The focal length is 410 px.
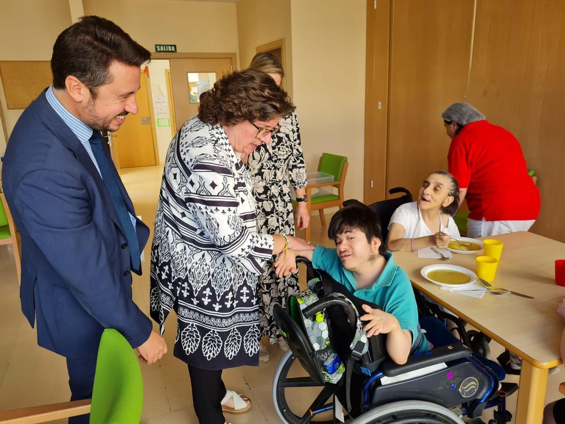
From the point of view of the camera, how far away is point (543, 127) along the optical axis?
3.16 m

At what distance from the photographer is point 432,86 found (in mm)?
4227

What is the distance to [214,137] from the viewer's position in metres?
1.34

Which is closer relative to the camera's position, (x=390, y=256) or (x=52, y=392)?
(x=390, y=256)

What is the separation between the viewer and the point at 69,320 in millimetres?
1251

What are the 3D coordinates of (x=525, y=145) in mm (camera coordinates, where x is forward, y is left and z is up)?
(3314, -1967, 540)

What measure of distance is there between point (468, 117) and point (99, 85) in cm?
227

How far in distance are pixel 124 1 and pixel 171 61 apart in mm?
1033

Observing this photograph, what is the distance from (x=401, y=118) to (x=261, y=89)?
3.69 metres

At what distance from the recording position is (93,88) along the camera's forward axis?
3.54 feet

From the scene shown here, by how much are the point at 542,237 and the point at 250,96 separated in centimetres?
173

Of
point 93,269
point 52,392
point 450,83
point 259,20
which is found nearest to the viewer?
point 93,269

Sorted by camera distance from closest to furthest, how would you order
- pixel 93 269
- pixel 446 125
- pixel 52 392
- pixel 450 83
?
pixel 93 269 → pixel 52 392 → pixel 446 125 → pixel 450 83

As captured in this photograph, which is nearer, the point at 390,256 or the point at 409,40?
the point at 390,256

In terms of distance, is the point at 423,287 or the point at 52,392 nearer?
the point at 423,287

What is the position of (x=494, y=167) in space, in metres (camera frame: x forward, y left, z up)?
(2.54, -1.32, 0.28)

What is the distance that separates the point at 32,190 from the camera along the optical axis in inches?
39.8

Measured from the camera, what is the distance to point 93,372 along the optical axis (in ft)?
4.53

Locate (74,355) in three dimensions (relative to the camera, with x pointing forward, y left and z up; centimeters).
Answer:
(130, 66, -46)

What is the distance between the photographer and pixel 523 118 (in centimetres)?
330

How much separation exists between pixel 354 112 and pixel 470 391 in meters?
4.30

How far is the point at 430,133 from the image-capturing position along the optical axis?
14.3ft

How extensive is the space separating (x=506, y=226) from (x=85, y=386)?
243cm
